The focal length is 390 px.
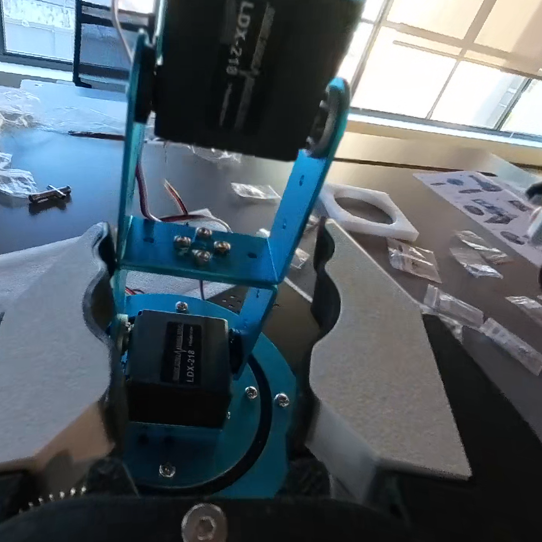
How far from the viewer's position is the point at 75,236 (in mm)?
353

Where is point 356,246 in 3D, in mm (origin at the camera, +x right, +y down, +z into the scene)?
(23, -8, 118)

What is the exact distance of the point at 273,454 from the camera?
0.535 ft

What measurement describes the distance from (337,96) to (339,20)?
0.018 metres

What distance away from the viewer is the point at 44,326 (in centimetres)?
8.1

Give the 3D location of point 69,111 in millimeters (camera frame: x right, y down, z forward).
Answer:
(-319, -252, 560)

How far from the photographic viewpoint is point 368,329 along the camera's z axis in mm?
90

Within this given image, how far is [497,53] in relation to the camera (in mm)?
4691

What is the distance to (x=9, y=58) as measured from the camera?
2734 millimetres

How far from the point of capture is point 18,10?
2.623 metres

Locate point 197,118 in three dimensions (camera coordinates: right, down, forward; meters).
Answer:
(-0.019, -0.038, 0.092)

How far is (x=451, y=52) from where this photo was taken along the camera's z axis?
14.654ft

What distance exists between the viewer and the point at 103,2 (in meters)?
2.834
